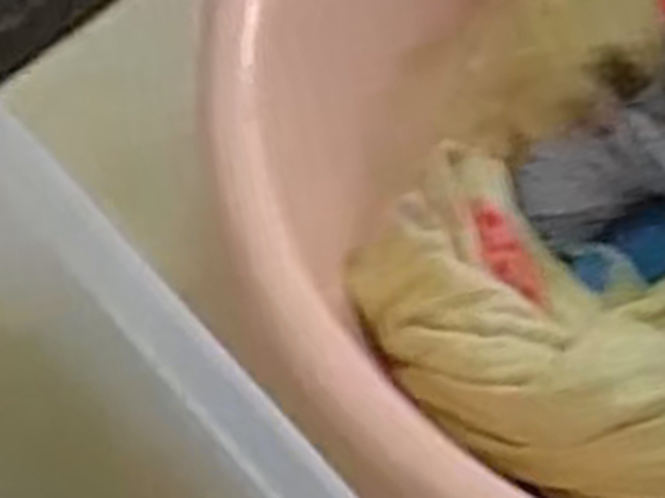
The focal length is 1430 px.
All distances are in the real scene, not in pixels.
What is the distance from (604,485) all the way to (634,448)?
0.084ft

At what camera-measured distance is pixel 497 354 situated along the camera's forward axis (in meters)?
0.622

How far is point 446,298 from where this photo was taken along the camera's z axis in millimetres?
648

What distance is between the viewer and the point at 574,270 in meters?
0.687

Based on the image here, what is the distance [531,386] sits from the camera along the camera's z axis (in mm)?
608

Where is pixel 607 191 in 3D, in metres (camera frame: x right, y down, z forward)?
(0.132, -0.027, 0.680)

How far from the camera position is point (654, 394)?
602mm

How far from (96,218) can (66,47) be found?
42.4 cm

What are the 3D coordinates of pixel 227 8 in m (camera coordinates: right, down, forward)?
(-0.047, -0.109, 0.651)

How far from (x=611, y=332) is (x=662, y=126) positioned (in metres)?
0.107

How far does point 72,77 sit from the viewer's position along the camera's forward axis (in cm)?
87.7

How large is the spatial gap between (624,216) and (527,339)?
0.096m

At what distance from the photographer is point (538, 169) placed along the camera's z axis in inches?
27.54

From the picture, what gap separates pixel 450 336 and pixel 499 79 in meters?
0.198

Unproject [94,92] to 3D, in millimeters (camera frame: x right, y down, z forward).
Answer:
(-143, -94, 874)

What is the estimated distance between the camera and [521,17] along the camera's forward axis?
774 mm

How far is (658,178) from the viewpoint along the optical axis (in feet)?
2.200

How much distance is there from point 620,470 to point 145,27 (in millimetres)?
424
